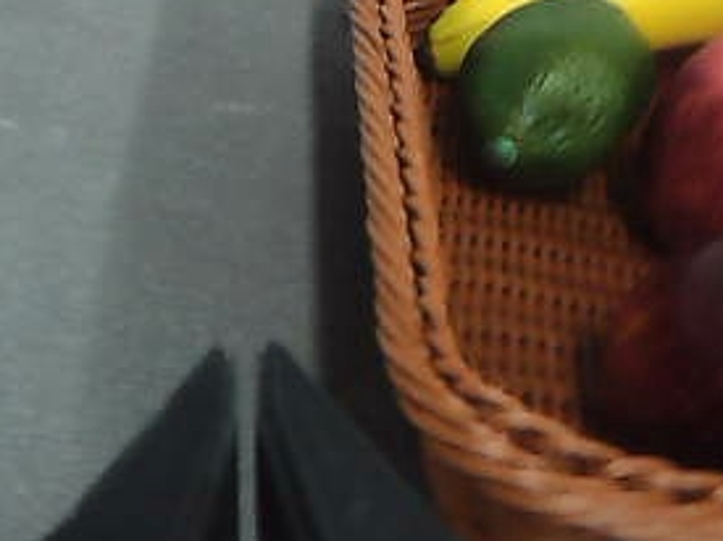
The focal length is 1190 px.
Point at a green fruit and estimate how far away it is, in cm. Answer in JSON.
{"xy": [558, 80], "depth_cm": 35.6}
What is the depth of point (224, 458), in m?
0.099
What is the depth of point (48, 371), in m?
0.286
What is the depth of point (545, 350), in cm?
32.1
